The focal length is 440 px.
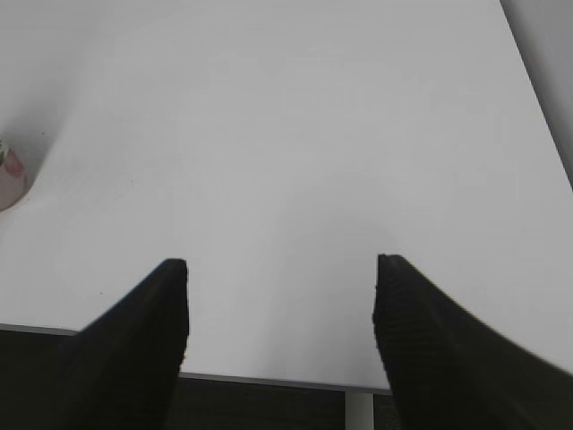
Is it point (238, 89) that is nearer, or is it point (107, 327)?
point (107, 327)

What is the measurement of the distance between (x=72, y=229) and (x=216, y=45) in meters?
0.29

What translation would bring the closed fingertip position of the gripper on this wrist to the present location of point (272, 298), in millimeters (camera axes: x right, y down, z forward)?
(-12, 57, 241)

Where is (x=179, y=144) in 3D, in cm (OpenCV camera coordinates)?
(-11.4, -5.7, 45.8)

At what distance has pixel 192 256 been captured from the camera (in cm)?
38.2

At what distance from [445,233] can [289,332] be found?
0.17 meters

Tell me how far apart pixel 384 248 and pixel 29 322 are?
29.6cm

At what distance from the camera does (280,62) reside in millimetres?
540

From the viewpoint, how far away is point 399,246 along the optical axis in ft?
1.29

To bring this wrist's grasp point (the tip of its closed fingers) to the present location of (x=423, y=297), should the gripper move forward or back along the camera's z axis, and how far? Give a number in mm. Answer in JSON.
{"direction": "back", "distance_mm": 28}

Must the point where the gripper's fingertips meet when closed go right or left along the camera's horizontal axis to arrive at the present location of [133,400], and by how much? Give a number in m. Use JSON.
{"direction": "left", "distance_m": 0.027}

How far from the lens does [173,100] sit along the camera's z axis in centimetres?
49.6

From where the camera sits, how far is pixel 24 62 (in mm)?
528

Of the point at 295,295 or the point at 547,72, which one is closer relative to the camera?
the point at 295,295

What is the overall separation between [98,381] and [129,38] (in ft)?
1.87

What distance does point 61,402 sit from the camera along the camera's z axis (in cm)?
6.1

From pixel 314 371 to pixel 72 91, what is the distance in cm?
40.2

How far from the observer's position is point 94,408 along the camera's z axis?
0.207ft

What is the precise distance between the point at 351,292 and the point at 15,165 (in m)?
0.32

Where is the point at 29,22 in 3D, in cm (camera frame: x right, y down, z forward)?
(-33.5, -22.8, 57.4)

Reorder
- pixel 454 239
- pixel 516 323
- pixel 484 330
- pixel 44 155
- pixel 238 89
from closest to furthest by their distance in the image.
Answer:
1. pixel 484 330
2. pixel 516 323
3. pixel 454 239
4. pixel 44 155
5. pixel 238 89

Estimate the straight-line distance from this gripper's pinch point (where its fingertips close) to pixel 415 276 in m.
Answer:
0.04

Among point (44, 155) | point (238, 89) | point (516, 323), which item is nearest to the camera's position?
point (516, 323)

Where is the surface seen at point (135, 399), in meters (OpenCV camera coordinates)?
(-0.028, 0.037, 0.080)

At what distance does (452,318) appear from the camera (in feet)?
0.28

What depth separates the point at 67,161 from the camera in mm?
442
